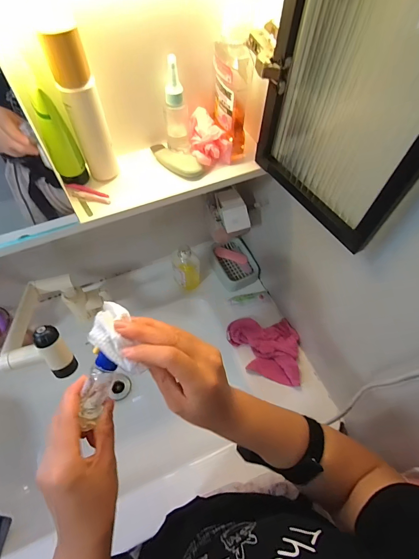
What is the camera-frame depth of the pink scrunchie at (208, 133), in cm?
44.1
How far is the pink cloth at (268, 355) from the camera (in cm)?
65.1
